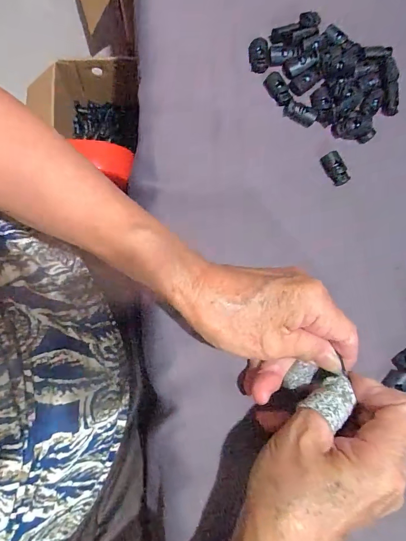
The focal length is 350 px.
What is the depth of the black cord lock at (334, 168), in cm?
29.5
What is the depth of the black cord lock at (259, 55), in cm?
31.1
